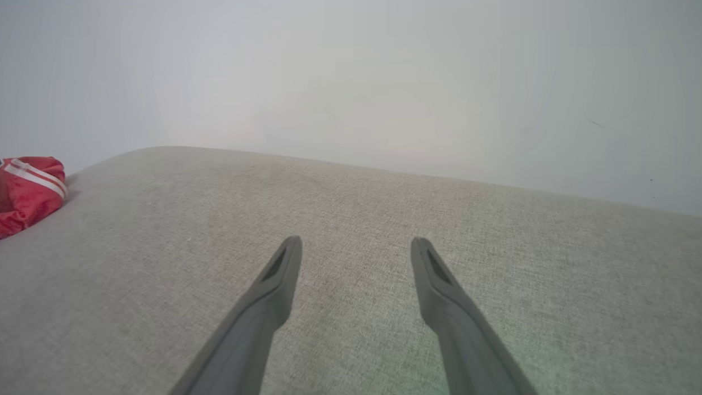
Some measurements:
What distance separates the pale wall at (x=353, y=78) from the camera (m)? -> About 0.411m.
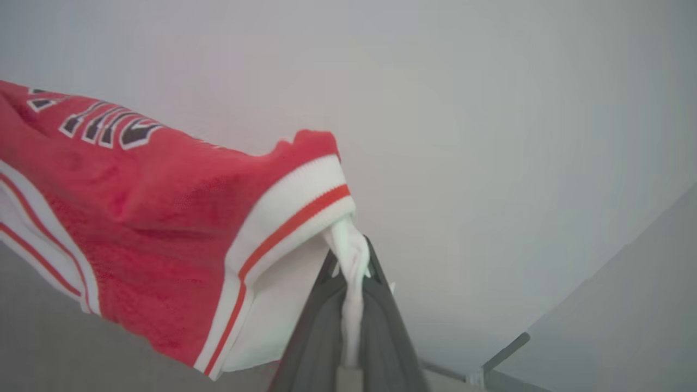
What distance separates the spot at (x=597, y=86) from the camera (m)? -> About 0.257m.
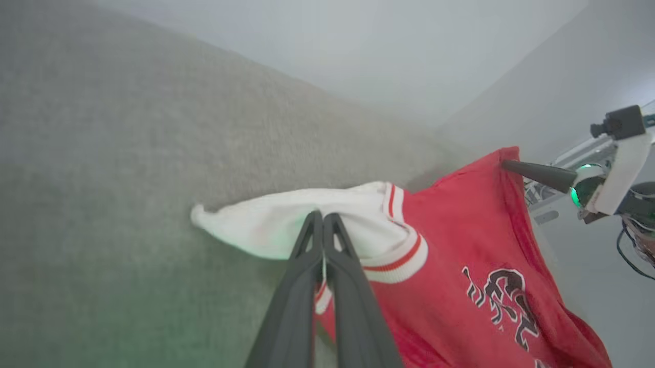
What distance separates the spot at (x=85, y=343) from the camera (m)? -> About 0.094m.
